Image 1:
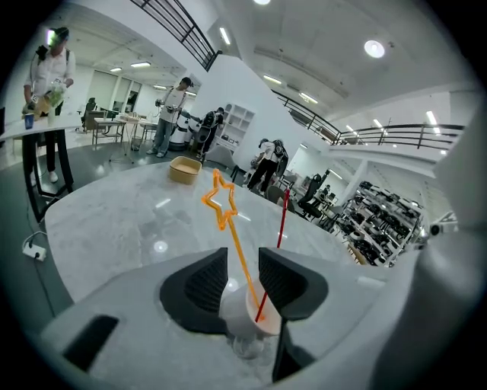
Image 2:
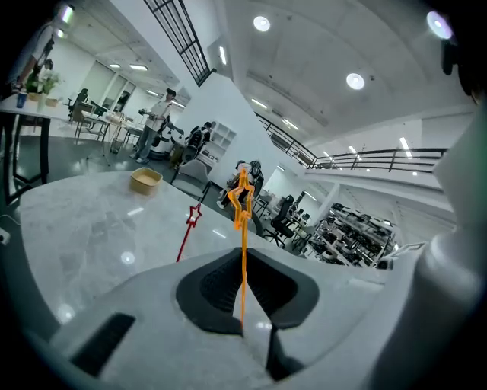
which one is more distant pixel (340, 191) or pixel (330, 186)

Pixel (330, 186).

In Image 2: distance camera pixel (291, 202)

Roughly 2.57 m.

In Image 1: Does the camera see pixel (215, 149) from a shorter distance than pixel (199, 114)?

Yes.

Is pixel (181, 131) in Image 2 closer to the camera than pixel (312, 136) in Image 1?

Yes.

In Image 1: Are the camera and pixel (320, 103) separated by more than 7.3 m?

No.

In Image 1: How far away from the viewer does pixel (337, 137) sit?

Roughly 3.86 m.

